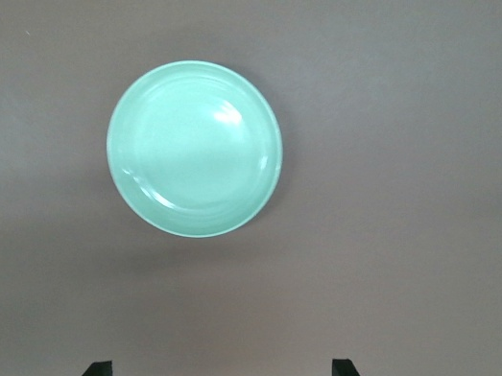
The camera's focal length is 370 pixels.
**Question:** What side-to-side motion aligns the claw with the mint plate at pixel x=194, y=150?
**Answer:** Left: 4.9 centimetres

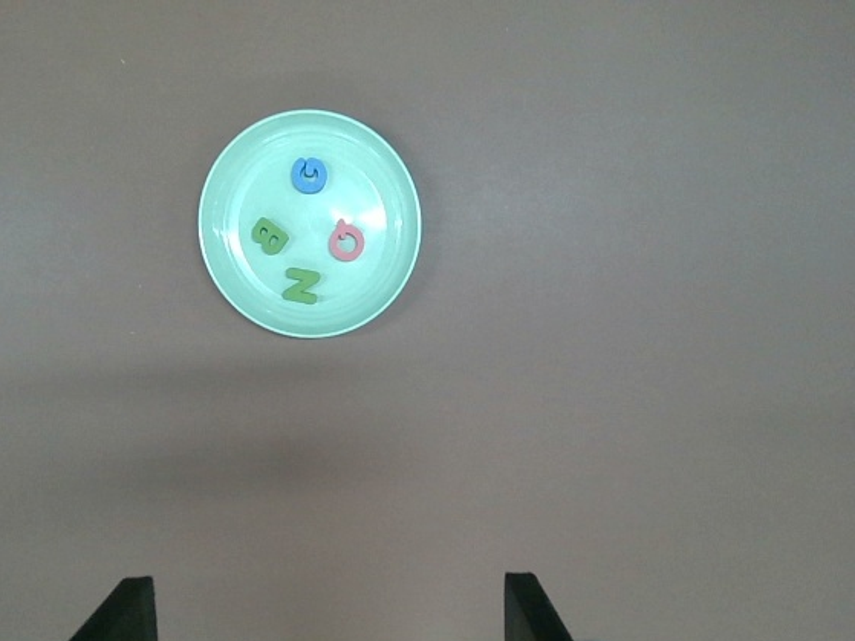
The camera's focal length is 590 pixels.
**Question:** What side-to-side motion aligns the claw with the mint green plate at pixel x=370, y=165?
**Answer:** Right: 1.6 centimetres

